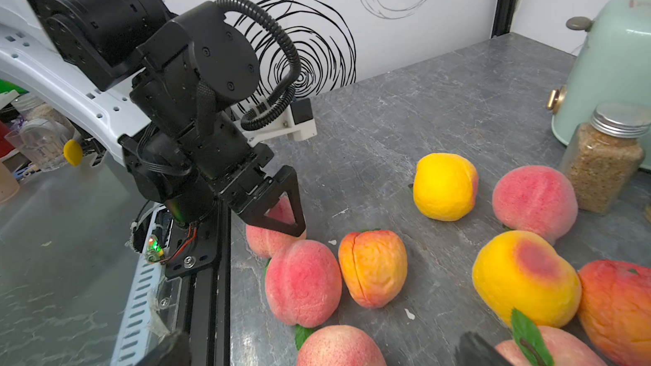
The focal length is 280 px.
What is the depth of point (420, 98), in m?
0.555
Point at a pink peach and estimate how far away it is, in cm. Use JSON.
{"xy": [302, 278], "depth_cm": 25.7}
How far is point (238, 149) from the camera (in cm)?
28.5
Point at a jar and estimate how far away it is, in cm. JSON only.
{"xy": [604, 154], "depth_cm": 27.7}
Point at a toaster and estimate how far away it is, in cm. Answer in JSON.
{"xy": [621, 71], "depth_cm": 30.2}
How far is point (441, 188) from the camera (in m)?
0.312
